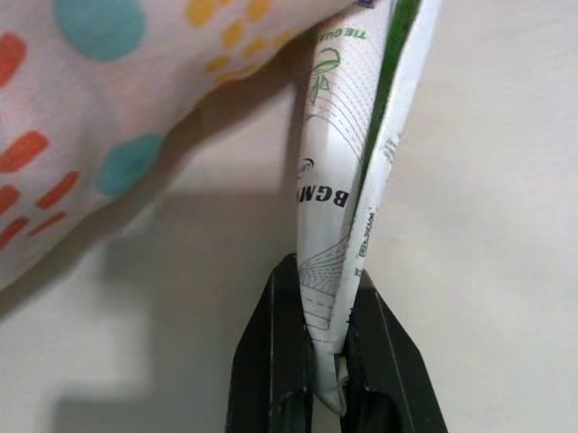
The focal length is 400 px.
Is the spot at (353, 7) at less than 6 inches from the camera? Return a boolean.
true
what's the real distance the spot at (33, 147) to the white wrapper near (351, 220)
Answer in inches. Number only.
2.2
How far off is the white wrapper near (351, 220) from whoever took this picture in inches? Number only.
2.9
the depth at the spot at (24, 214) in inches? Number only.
2.9
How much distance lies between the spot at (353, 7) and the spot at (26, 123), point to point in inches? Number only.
2.5
